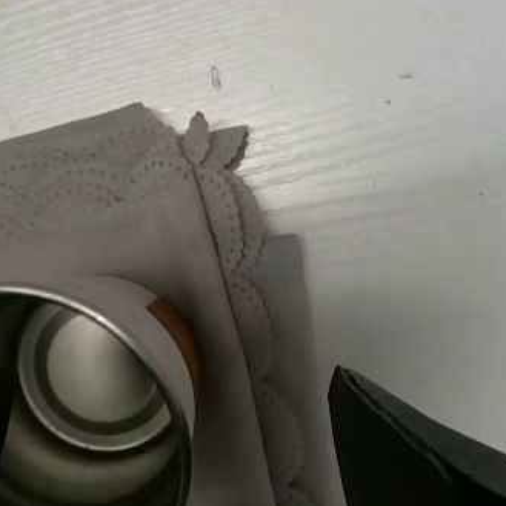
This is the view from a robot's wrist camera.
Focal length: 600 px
required lateral move for the metal cup at pixel (28, 451): Left.
